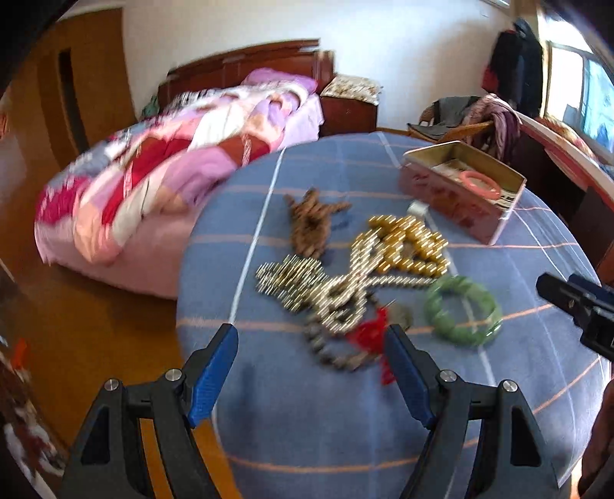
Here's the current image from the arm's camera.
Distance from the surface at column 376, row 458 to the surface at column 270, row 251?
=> Roughly 17.4 cm in a straight line.
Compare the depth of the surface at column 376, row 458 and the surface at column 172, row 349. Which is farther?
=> The surface at column 172, row 349, it's more distant.
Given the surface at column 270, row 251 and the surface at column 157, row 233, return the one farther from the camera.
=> I think the surface at column 157, row 233.
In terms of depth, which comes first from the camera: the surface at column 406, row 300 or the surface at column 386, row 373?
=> the surface at column 386, row 373
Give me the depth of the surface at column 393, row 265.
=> It's about 18.5 cm away.
